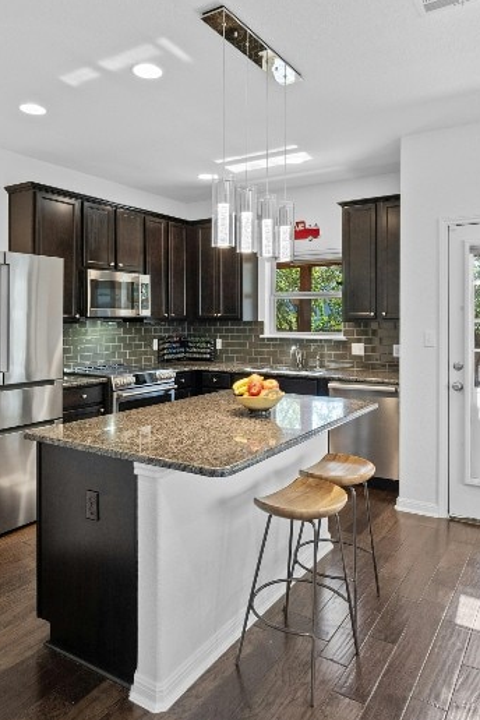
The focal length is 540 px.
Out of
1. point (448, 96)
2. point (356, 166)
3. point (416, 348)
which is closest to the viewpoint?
point (448, 96)

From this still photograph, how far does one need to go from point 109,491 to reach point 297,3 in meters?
2.22

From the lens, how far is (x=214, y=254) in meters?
5.89

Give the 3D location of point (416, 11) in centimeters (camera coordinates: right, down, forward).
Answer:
(79, -157, 229)

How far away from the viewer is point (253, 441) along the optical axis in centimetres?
222

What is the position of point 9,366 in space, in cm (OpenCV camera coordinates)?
(-155, 3, 362)

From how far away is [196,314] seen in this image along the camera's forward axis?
606 centimetres

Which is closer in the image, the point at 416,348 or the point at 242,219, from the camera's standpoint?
the point at 242,219

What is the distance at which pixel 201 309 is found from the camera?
6032mm

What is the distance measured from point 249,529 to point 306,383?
2474mm

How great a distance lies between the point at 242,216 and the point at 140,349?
345 cm

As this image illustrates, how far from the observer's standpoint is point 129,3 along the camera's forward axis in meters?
2.24

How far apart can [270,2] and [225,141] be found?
191 centimetres

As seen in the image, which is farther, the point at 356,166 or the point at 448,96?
the point at 356,166

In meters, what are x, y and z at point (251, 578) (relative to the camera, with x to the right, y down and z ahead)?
(0.06, 1.04, 2.67)

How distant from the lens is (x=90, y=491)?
7.30ft

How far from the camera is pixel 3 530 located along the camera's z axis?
367 cm

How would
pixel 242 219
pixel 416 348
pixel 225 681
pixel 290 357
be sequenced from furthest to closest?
pixel 290 357
pixel 416 348
pixel 242 219
pixel 225 681

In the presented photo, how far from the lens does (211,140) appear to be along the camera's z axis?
4072 millimetres

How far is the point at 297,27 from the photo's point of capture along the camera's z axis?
2.43m

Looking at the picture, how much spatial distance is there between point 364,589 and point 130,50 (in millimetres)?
3081

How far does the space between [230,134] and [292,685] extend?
3460mm
